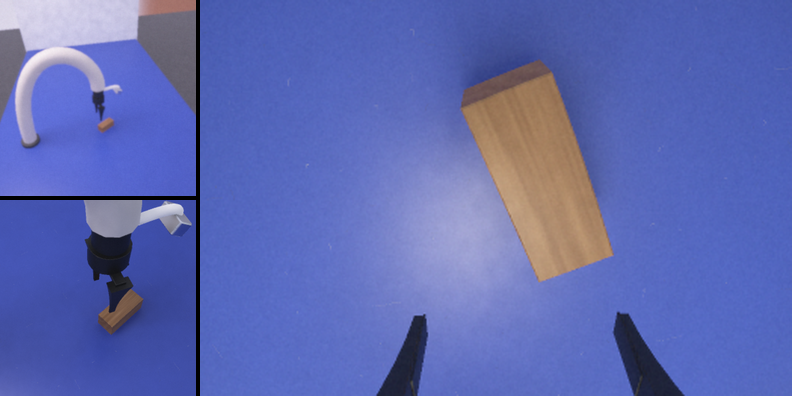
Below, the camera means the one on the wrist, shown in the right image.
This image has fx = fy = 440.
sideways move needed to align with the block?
0.7 cm right.
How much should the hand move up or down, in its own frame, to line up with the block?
4.1 cm up.
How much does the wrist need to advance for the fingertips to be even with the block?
3.9 cm.
